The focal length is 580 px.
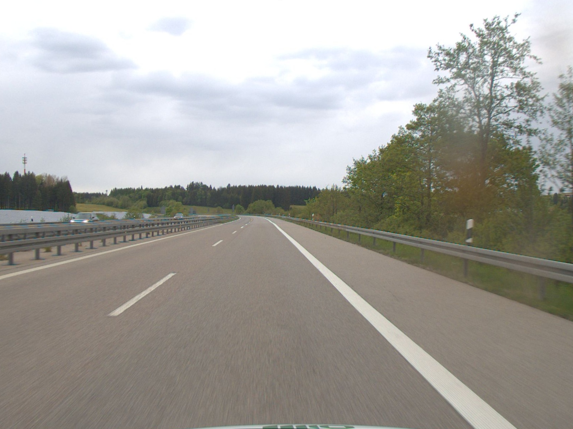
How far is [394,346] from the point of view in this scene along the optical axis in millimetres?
6846

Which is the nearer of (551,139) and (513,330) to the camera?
(513,330)

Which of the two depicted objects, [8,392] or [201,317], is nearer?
[8,392]

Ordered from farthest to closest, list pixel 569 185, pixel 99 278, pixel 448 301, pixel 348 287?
pixel 569 185 → pixel 99 278 → pixel 348 287 → pixel 448 301

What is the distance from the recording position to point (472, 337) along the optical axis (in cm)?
737

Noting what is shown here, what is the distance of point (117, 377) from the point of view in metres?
5.40

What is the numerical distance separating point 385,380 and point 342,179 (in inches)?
2640

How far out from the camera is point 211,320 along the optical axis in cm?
827

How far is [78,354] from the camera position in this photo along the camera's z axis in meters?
6.17

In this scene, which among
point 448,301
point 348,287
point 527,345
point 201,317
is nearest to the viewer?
point 527,345

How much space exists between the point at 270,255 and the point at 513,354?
47.9 feet

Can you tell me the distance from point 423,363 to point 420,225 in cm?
3579

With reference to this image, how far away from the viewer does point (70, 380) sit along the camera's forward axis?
5.26 m

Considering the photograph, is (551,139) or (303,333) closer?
(303,333)

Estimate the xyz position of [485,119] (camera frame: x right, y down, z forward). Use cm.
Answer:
(1135, -519, 3314)

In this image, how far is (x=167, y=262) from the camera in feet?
58.4

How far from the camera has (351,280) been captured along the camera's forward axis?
1354 centimetres

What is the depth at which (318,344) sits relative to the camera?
694cm

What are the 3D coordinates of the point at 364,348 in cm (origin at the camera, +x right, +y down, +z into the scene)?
(89, 147, 668)

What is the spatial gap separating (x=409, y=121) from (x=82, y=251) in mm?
26713

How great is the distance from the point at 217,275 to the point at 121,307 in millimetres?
4882

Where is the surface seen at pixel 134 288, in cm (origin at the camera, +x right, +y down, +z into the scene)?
(-310, 144, 1175)

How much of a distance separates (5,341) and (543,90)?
3075 cm
